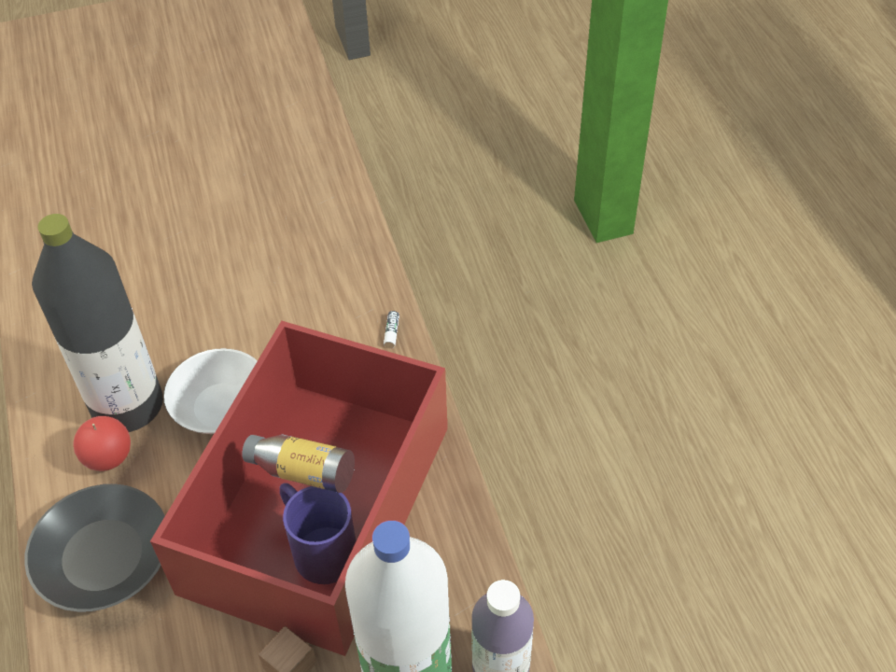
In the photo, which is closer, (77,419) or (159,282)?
(77,419)

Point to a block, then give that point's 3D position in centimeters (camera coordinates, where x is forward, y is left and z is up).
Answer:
(287, 653), at (117.3, 16.0, -31.8)

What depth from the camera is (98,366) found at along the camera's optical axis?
128.6 centimetres

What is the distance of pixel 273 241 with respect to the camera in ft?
5.171

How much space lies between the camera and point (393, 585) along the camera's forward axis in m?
0.963

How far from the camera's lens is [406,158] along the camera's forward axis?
277.1 cm

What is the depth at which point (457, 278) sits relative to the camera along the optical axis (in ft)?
8.314

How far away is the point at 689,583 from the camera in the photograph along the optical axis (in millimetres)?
2079

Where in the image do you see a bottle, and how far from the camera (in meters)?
[301,461], 1.207 meters

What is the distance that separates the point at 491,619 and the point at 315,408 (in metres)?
0.412

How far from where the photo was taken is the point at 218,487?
127.5cm

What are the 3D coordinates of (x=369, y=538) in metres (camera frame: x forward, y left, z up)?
(1.174, 0.079, -0.202)

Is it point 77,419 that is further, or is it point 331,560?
point 77,419

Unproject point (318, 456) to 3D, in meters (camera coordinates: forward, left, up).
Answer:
(1.204, 0.133, -0.124)

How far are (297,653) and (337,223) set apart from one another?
0.632 meters

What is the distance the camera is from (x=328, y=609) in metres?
1.129

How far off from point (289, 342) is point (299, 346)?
0.039 ft

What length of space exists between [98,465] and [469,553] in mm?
431

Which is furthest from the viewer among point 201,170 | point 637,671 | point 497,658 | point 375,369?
point 637,671
